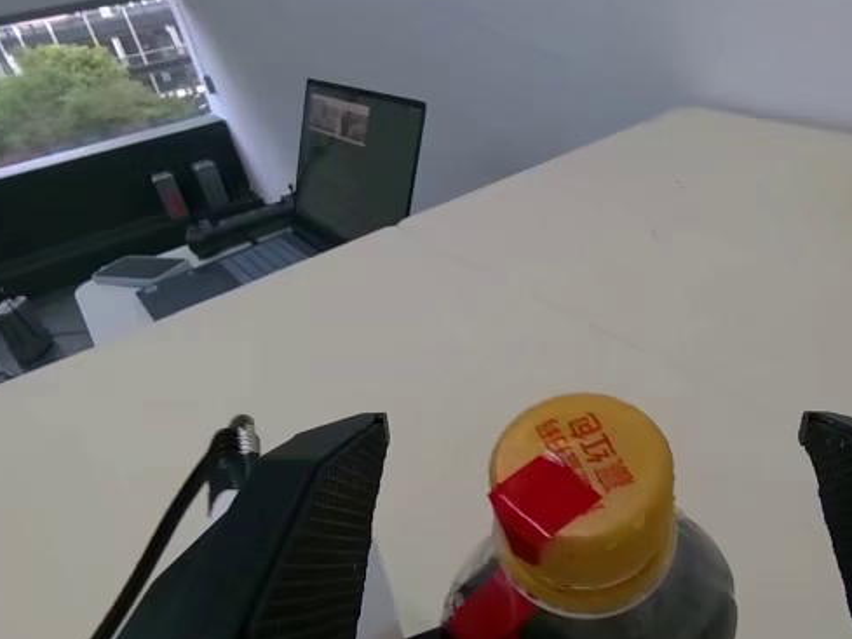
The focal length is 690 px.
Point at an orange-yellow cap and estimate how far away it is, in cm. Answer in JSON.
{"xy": [612, 552], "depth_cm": 10.2}
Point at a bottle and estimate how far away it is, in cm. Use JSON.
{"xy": [593, 613], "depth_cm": 11.7}
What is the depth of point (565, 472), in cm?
10.8
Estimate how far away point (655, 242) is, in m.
0.505
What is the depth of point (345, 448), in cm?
8.6
